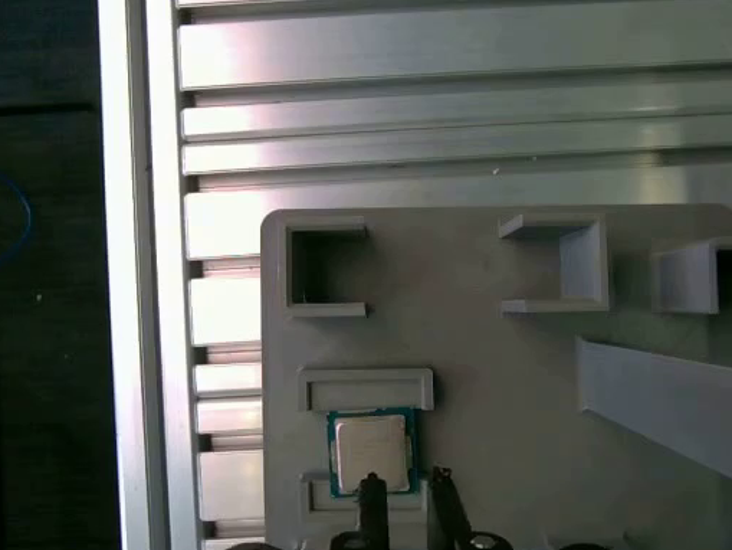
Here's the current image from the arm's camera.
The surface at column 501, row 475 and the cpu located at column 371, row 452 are 6.1 cm apart.
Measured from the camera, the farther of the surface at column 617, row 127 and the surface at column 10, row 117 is the surface at column 10, row 117.
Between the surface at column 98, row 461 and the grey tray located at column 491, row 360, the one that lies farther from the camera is the surface at column 98, row 461.
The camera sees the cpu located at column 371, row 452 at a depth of 23.9 cm.
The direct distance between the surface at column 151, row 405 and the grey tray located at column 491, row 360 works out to 15.7 cm.
